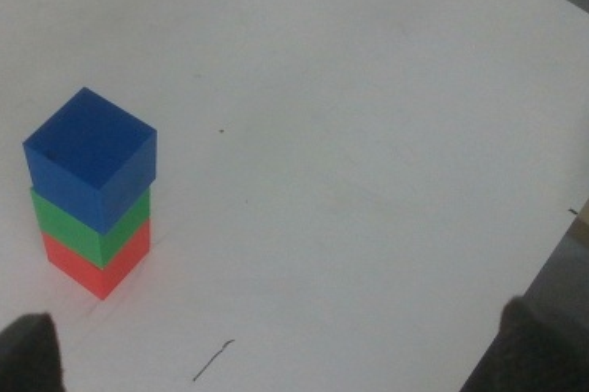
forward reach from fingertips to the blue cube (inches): 11
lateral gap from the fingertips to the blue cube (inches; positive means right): -4
